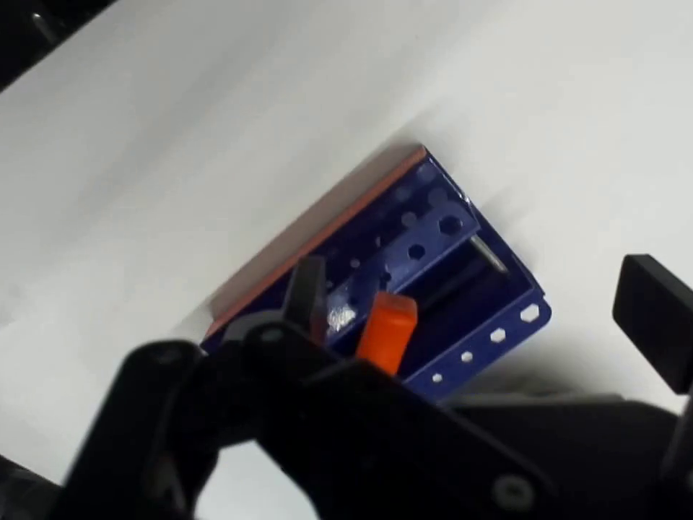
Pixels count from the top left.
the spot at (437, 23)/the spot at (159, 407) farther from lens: The spot at (437, 23)
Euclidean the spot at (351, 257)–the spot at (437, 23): 0.14m
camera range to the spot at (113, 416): 0.09m
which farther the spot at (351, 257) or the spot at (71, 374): The spot at (71, 374)
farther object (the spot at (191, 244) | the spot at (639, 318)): The spot at (191, 244)
